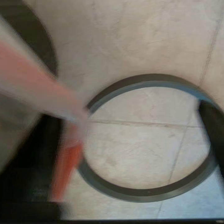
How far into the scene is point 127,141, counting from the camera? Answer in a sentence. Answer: It's roughly 337 mm from the lens.
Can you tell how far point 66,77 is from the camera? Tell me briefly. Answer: About 280 mm from the camera.
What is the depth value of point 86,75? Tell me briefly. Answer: Close to 277 mm.
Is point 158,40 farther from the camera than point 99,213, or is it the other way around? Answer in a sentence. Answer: Point 99,213, it's more distant.
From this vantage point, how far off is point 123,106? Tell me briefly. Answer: Around 302 mm.
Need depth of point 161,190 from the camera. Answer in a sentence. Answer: It's 394 mm away.
